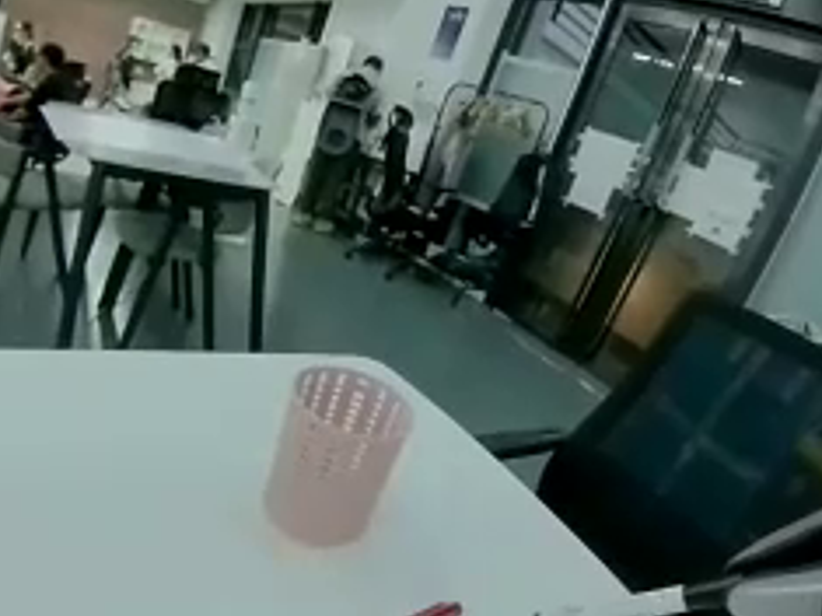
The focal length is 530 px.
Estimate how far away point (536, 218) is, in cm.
357.5
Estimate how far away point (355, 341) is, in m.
2.665
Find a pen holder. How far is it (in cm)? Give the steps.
Position in the image: (351, 474)
Edge pixels: (293, 538), (366, 375)
Size in the image = √((366 − 293)² + (538 − 375)²) = 179 px
Actual size ≈ 12.8 cm
Distance = focal length × actual size / size in the image = 530 × 12.8 / 179 = 37.9 cm
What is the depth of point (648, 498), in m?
0.766
